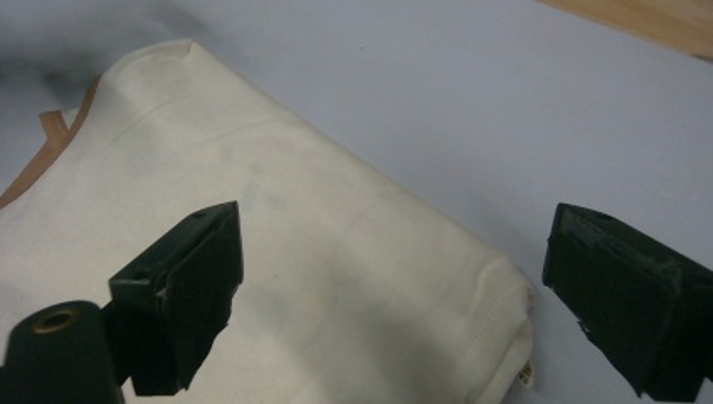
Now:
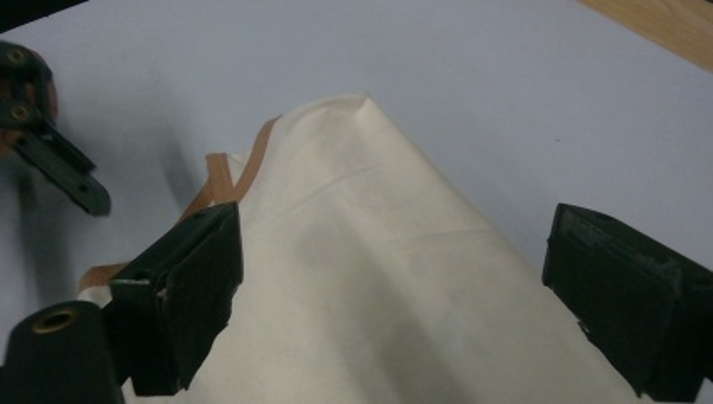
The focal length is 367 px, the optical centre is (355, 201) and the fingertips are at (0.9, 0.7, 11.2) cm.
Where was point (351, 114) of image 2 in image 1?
[180, 59]
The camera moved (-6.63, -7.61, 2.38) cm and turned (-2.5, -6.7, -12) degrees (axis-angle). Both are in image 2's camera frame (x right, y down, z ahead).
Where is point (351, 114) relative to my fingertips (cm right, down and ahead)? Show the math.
In image 1: (180, 59)
Lens distortion: small
Without the rotation = (180, 59) rotated by (2.5, 6.7, 12) degrees = (261, 18)
Disparity in y = 18 - 114 = -96 px
Pixels from centre = 18 - 201 = -183 px
Depth = (focal length · move down - pixels from centre · move ahead) / disparity = (367 · (-7.61) - (-183) · 2.38) / (-96) = (-2792.87 - (-435.54)) / (-96) = -2357.33 / (-96) = 24.6 cm
Right of the camera = (x - centre x) · depth / focal length = (351 - 355) · 24.6 / 367 = -0.3 cm
Down from the camera = (y - centre y) · depth / focal length = (114 - 201) · 24.6 / 367 = -5.8 cm
Offset = (right, down, depth) - fingertips = (-0.3, -5.8, 24.6) - (0.9, 0.7, 11.2) = (-1.2, -6.5, 13.4) cm
Between the fingers? no
